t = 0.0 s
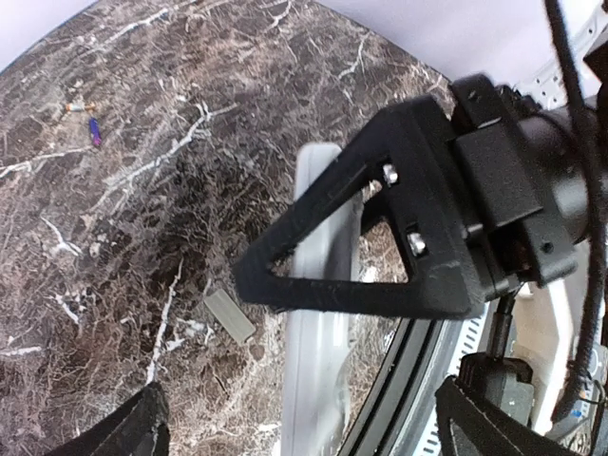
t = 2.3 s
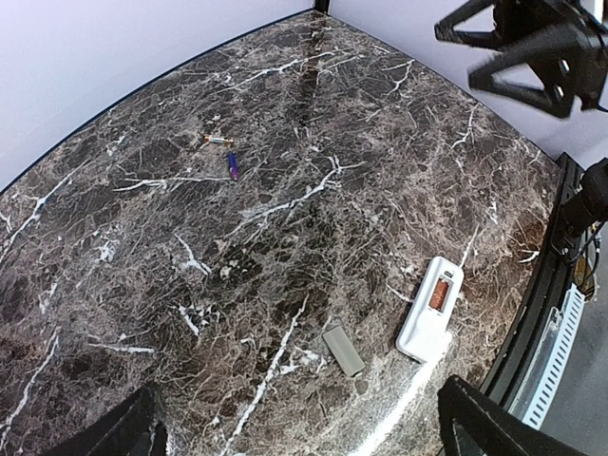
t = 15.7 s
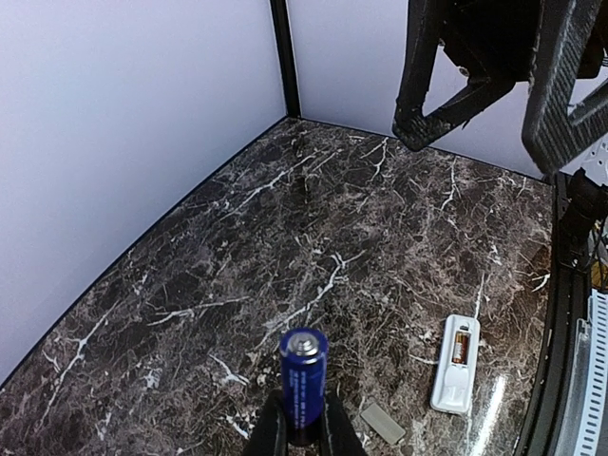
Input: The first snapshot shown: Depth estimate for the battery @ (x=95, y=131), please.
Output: approx. 0.338 m
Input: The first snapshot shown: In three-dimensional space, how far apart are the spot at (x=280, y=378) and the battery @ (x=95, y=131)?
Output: approx. 0.357 m
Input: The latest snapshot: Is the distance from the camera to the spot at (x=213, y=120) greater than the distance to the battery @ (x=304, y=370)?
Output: yep
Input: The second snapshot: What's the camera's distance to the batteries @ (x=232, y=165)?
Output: approx. 0.432 m
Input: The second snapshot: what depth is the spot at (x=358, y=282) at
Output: approx. 0.379 m
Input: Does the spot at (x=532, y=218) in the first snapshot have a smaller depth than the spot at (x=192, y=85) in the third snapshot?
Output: yep
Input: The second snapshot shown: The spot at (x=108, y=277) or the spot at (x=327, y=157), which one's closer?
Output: the spot at (x=108, y=277)
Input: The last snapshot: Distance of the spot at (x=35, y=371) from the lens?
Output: approx. 0.402 m
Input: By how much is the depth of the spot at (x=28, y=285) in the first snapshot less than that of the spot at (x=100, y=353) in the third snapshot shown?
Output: 0.164 m
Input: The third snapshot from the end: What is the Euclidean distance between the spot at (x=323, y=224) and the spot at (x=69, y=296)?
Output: approx. 0.297 m
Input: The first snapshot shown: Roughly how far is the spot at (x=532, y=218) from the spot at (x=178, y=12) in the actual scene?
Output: approx. 0.603 m
